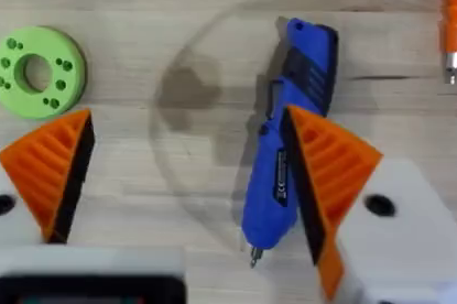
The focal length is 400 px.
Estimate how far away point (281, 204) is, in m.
0.342
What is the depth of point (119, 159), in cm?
39.9
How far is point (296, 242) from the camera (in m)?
0.391
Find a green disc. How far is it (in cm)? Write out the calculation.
Pixel: (39, 41)
Edge pixels: (37, 26), (37, 118)
Apparent size = 118 − 26 = 92 px
Real size ≈ 8.6 cm
Depth = focal length × real size ÷ apparent size = 400 × 8.6 ÷ 92 = 37.4 cm
